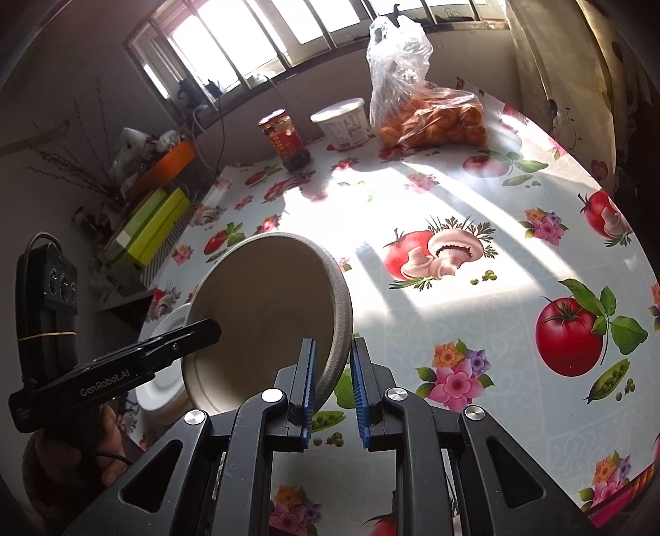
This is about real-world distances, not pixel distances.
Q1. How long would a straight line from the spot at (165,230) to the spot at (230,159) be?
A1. 32.1 cm

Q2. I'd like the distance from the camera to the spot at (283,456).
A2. 17.3 cm

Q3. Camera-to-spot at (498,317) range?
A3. 16.8 cm

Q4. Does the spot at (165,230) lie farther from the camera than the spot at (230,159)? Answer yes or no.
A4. no

